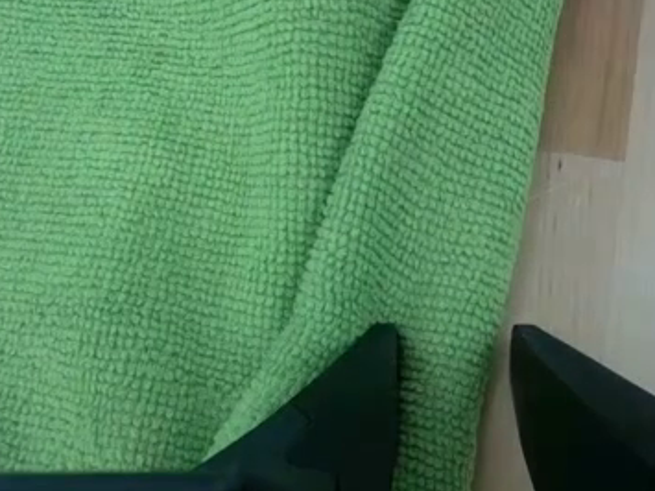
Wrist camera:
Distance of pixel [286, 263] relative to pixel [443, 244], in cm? 3 cm
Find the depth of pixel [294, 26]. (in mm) 111 mm
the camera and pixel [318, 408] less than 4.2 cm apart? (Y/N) N
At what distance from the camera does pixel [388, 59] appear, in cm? 11 cm
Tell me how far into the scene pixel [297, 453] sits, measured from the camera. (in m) 0.06 m
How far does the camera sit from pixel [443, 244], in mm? 103 mm
